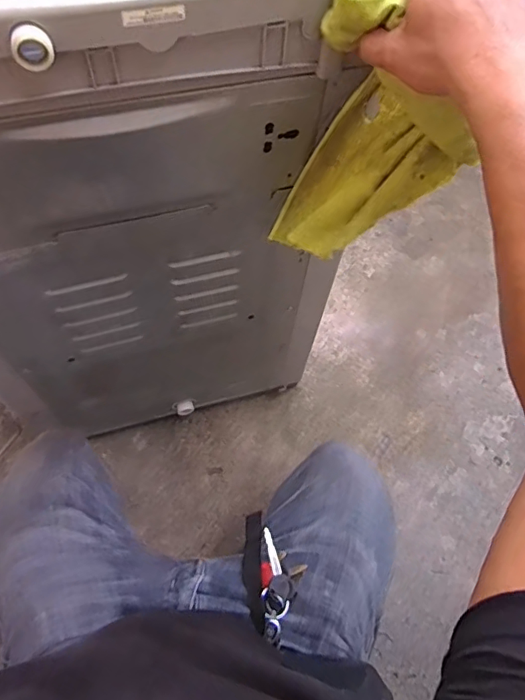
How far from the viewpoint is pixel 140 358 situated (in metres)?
0.792

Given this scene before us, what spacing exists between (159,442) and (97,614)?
1.619ft

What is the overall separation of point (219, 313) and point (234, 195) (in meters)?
0.234

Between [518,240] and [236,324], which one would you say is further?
[236,324]

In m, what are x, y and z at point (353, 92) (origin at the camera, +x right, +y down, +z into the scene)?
(0.082, -0.234, 0.462)

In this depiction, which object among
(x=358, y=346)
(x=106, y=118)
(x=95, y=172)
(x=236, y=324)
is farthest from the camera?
(x=358, y=346)

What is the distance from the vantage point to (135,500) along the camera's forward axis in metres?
1.001

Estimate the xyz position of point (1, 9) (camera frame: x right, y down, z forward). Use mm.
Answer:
(-168, -219, 328)

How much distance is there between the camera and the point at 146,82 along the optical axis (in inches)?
15.69

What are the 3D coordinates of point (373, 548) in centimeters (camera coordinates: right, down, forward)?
(14.5, 26.0, 66.8)

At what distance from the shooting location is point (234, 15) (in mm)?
374

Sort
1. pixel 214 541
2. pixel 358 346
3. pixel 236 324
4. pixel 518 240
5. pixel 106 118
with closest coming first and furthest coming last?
pixel 518 240, pixel 106 118, pixel 236 324, pixel 214 541, pixel 358 346

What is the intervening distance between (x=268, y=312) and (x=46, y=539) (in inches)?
16.87

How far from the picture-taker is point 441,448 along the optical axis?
1082 mm

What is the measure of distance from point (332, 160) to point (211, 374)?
482 millimetres

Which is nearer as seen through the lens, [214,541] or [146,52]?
[146,52]

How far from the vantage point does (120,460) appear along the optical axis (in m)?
1.038

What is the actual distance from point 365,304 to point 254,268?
635 mm

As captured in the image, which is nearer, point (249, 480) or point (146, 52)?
point (146, 52)

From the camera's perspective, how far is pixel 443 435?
1.101 m

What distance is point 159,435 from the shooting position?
3.496ft

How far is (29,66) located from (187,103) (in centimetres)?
12.6

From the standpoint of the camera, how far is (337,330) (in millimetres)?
1214
